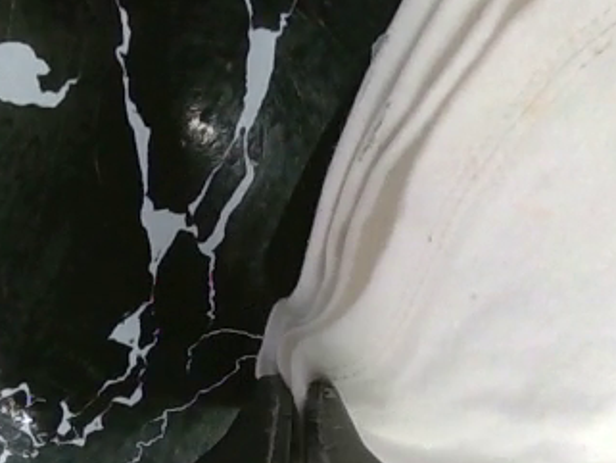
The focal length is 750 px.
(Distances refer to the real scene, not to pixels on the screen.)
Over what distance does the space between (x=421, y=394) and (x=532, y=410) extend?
1.13 inches

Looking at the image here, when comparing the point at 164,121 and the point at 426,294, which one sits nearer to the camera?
the point at 164,121

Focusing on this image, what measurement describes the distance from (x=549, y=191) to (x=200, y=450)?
86 mm

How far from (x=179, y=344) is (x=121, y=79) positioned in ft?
0.161

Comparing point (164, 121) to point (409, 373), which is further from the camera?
point (409, 373)

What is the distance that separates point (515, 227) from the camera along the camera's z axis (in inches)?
5.85

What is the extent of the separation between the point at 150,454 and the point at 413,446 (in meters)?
0.056

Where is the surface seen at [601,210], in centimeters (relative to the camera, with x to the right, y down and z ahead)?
(6.0, -0.4, 15.2)

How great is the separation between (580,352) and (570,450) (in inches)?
1.06

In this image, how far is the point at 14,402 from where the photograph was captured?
0.437ft

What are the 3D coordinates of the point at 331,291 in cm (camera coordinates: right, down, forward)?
(0.4, 1.2, 14.3)

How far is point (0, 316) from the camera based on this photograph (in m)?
0.128

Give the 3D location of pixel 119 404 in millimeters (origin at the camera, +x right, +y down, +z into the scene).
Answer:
(-36, 33, 140)

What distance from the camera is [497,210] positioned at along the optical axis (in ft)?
0.481

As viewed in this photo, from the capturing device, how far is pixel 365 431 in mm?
112

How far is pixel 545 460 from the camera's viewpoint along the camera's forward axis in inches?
6.70

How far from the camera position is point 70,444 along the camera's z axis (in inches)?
5.49

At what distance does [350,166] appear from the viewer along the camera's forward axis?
13.8 cm

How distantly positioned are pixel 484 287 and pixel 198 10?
75mm

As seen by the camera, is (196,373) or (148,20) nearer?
(148,20)

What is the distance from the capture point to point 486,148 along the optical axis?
5.64 inches
